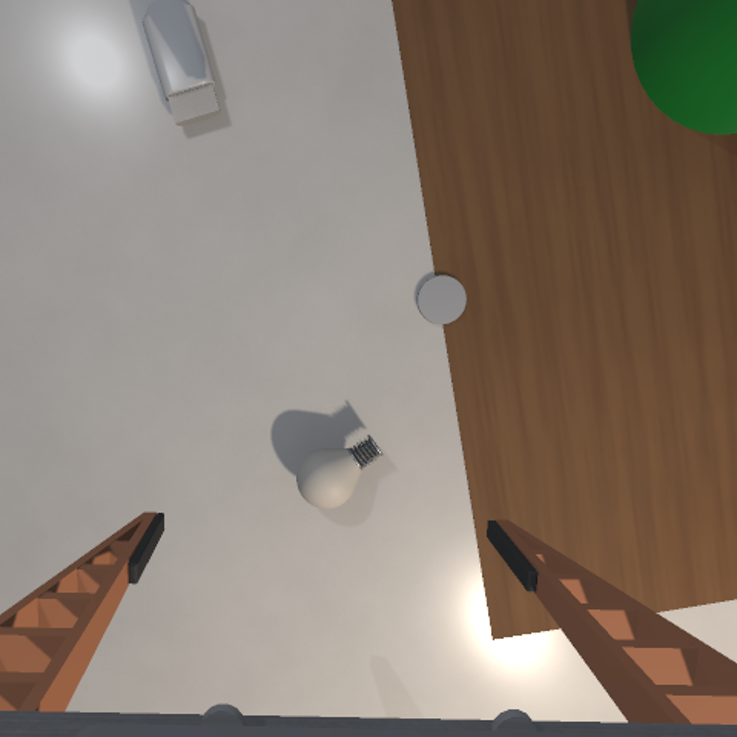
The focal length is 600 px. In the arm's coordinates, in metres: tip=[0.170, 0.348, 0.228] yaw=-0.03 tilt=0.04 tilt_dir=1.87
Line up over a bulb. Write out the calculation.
Bulb: at (333, 473)
Where the gripper would land: (314, 422)
Error right in the picture: about 0.009 m
Error up in the picture: about -0.018 m
Picture right, in the arm's axes = (cos(yaw), sin(yaw)) = (cos(-0.03), sin(-0.03)) = (1.000, -0.030)
Picture up, in the arm's axes = (-sin(yaw), cos(yaw)) = (0.030, 1.000)
Move = error right * picture right + error up * picture up = 0.009 * (1.000, -0.030) + (-0.018) * (0.030, 1.000) = (0.008, -0.018) m
Target = tip + move = (0.170, 0.348) + (0.008, -0.018) = (0.178, 0.330) m
Distance to move = sqrt(0.008^2 + (-0.018)^2) = 0.01970 m
Lined up before the move (within 0.02 m)? 0.01970 < 0.02, so yes
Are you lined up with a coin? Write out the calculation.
Coin: at (441, 300)
Where the gripper would land: (314, 422)
Error right in the picture: about 0.056 m
Error up in the picture: about 0.060 m
Picture right, in the arm's axes = (cos(yaw), sin(yaw)) = (cos(-0.03), sin(-0.03)) = (1.000, -0.030)
Picture up, in the arm's axes = (-sin(yaw), cos(yaw)) = (0.030, 1.000)
Move = error right * picture right + error up * picture up = 0.056 * (1.000, -0.030) + 0.060 * (0.030, 1.000) = (0.058, 0.058) m
Target = tip + move = (0.170, 0.348) + (0.058, 0.058) = (0.228, 0.406) m
Distance to move = sqrt(0.058^2 + 0.058^2) = 0.082 m
Lined up (within 0.02 m)? 0.082 >= 0.02, so no
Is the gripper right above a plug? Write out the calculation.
Plug: at (181, 60)
Where the gripper would land: (314, 422)
Error right in the picture: about -0.063 m
Error up in the picture: about 0.158 m
Picture right, in the arm's axes = (cos(yaw), sin(yaw)) = (cos(-0.03), sin(-0.03)) = (1.000, -0.030)
Picture up, in the arm's axes = (-sin(yaw), cos(yaw)) = (0.030, 1.000)
Move = error right * picture right + error up * picture up = -0.063 * (1.000, -0.030) + 0.158 * (0.030, 1.000) = (-0.058, 0.160) m
Target = tip + move = (0.170, 0.348) + (-0.058, 0.160) = (0.112, 0.508) m
Distance to move = sqrt((-0.058)^2 + 0.160^2) = 0.170 m
Lined up (within 0.02 m)? 0.170 >= 0.02, so no
